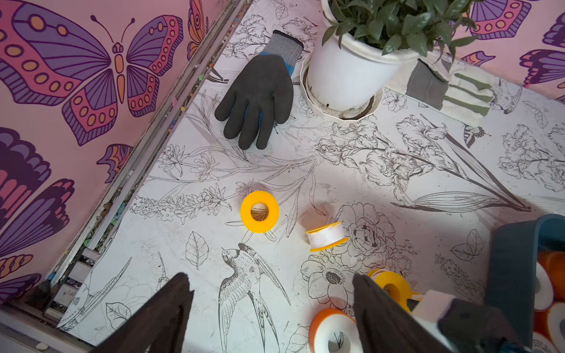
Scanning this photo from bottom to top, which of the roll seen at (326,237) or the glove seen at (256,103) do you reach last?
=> The glove.
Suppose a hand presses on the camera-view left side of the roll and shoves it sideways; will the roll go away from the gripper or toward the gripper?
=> Away from the gripper.
